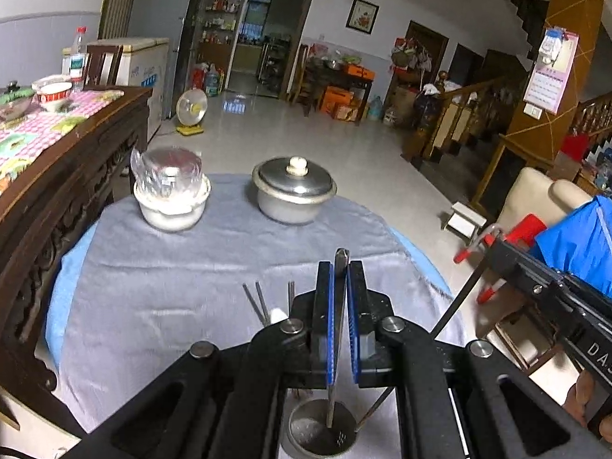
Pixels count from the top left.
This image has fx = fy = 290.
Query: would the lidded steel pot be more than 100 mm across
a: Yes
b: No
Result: a: Yes
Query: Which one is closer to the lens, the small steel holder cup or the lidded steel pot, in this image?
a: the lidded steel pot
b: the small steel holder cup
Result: b: the small steel holder cup
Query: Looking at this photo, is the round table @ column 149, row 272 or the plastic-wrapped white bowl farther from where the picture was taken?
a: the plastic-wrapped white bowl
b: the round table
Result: a: the plastic-wrapped white bowl
